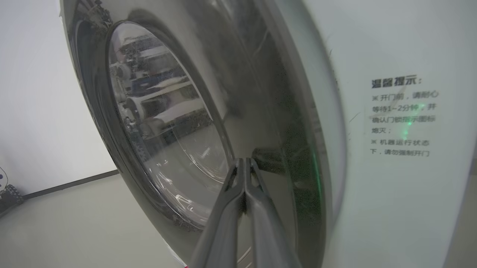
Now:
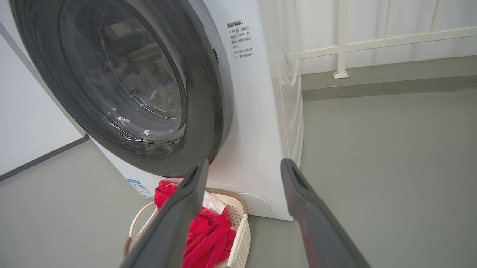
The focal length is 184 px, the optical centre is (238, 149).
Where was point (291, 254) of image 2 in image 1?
out of view
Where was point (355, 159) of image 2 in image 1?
out of view
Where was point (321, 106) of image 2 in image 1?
hidden
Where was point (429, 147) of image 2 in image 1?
out of view
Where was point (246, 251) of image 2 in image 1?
out of view
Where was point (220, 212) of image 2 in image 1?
out of view
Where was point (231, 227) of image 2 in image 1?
out of view
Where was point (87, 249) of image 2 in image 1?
out of view
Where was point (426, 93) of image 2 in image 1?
out of view
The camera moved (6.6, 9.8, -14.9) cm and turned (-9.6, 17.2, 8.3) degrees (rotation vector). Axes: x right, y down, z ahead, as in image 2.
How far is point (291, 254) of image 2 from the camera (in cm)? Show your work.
Match in image 1: out of view, so can't triangulate
Depth ≈ 48.6 cm
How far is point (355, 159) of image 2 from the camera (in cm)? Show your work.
Match in image 1: out of view, so can't triangulate
Depth ≈ 69.0 cm
